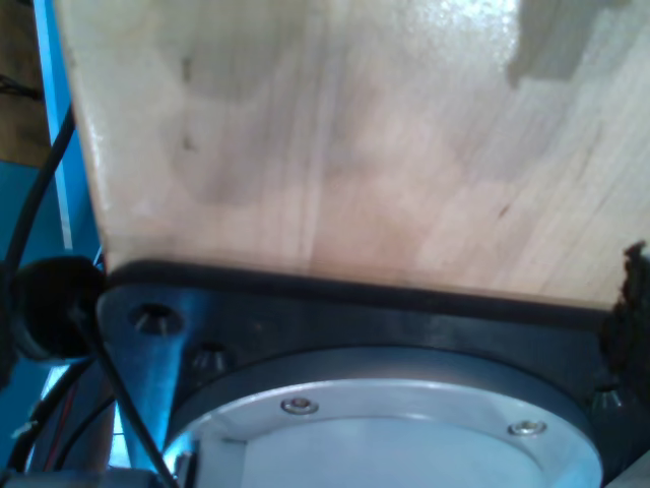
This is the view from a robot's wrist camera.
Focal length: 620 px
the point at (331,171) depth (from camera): 11.4 centimetres
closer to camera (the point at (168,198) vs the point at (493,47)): the point at (493,47)
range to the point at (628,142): 10.7 centimetres
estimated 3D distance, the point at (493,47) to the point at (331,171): 3.5 centimetres
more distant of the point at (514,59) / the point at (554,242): the point at (554,242)
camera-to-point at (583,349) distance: 14.1 centimetres
